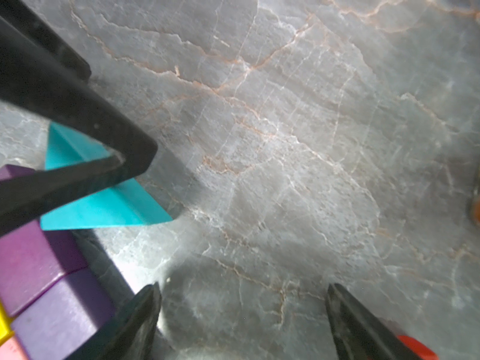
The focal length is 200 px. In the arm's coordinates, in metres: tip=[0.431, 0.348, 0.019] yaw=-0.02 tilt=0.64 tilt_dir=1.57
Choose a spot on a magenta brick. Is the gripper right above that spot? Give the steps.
Magenta brick: at (32, 256)
Where the gripper would land: (245, 290)
Gap right in the image ≈ -0.096 m
Gap up in the image ≈ 0.016 m
Image right, in the arm's axes = (cos(yaw), sin(yaw)) = (cos(-0.02), sin(-0.02)) = (1.000, -0.020)
Image up, in the arm's axes = (-sin(yaw), cos(yaw)) = (0.020, 1.000)
Move = gap right × image right + gap up × image up = -0.096 × (1.000, -0.020) + 0.016 × (0.020, 1.000) = (-0.096, 0.018) m
Target = tip + move = (0.431, 0.348) + (-0.096, 0.018) = (0.335, 0.366) m
Length of the move = √((-0.096)² + 0.018²) = 0.098 m
Lined up (within 0.02 m)? 0.098 ≥ 0.02, so no
